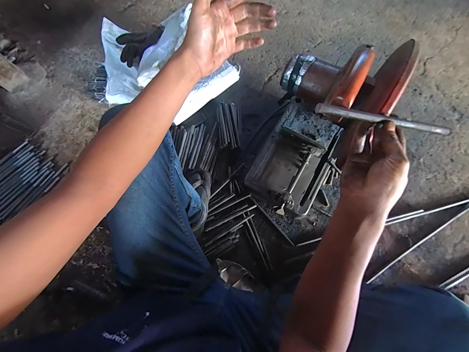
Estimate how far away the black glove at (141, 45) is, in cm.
84.6
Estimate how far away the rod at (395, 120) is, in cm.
28.6
